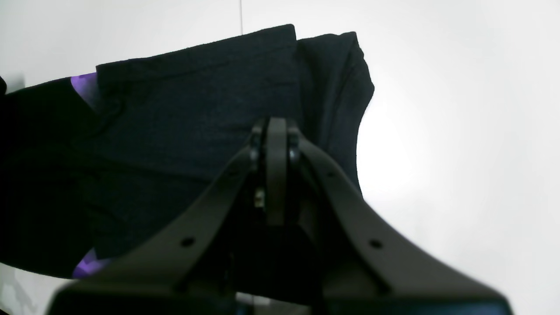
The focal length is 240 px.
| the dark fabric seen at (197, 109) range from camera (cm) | 20 |
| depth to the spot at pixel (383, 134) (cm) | 19 |
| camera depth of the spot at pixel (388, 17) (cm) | 20 |
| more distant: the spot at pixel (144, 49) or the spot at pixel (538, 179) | spot at pixel (144, 49) |
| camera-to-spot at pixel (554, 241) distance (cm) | 16 |
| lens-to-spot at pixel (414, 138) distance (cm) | 18 |
